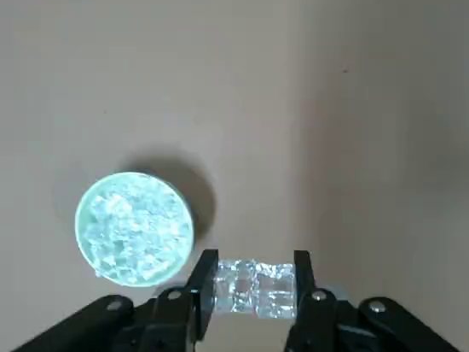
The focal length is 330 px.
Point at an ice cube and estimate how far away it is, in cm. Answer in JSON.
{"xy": [256, 289], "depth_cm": 13.7}
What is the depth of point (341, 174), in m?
0.42
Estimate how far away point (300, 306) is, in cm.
10.3
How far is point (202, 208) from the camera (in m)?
0.43
